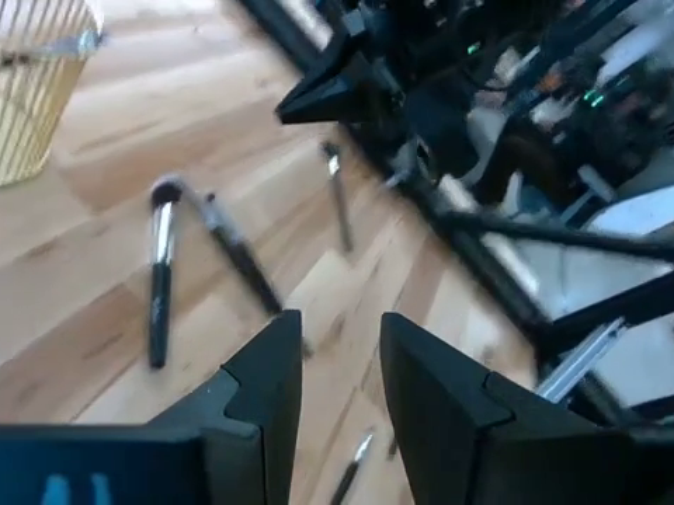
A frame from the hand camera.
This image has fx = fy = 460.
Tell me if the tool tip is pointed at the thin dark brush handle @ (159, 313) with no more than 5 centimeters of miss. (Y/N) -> N
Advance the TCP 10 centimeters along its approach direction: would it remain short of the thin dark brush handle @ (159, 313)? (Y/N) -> Y
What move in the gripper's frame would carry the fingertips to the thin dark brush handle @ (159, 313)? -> 10.2 centimeters to the left, 7.3 centimeters down, 15.4 centimeters forward
